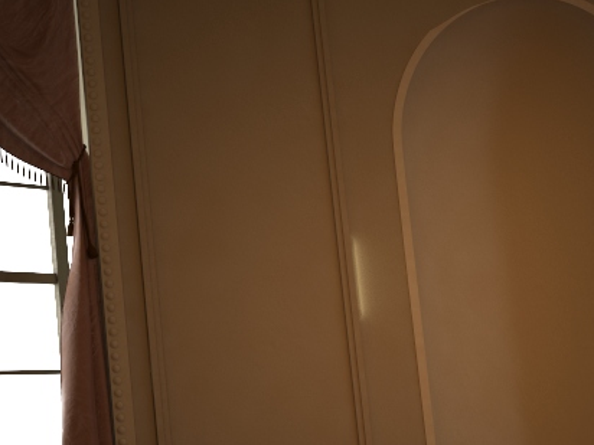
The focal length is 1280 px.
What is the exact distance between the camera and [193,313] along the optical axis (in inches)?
165

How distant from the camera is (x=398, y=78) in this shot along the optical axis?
4.47 meters

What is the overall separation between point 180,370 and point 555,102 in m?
1.78

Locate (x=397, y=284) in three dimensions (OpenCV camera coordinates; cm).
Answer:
(34, 21, 431)

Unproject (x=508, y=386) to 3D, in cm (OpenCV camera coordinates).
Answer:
(78, 61, 466)

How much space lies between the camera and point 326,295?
14.0 ft

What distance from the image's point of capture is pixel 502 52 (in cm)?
476

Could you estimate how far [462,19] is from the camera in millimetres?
4555

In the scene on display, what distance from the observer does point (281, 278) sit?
427 centimetres

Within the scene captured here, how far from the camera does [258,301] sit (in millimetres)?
4240

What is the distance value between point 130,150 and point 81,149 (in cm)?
15

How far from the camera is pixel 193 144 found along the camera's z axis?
4.32 metres

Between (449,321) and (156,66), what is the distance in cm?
136

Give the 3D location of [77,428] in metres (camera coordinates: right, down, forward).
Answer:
(-0.66, 0.63, 3.90)

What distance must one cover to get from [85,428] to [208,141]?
3.44 feet

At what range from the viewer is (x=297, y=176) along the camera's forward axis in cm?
436

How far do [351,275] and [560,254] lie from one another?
3.08 feet

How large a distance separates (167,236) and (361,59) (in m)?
0.92
